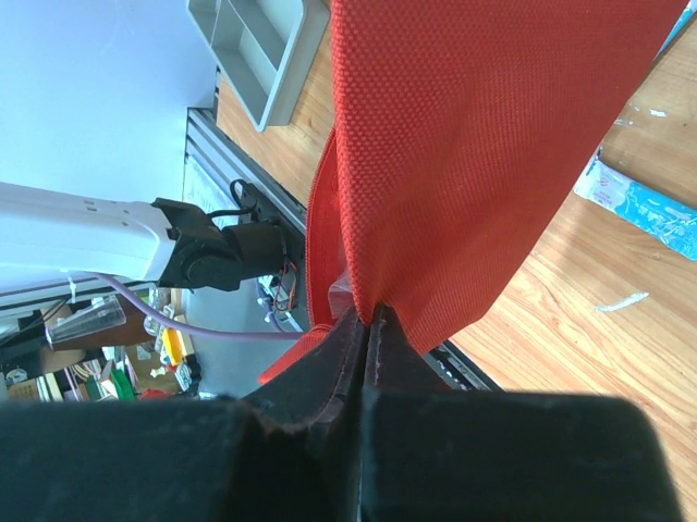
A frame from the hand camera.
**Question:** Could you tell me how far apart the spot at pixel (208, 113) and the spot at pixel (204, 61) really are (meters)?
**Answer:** around 0.073m

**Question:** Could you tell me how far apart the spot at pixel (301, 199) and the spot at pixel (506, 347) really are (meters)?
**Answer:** around 0.283m

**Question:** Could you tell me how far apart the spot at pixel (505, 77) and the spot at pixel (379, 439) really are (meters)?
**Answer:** around 0.102m

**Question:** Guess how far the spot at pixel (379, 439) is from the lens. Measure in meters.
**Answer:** around 0.032m

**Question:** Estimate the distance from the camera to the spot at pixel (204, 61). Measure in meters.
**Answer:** around 0.690m

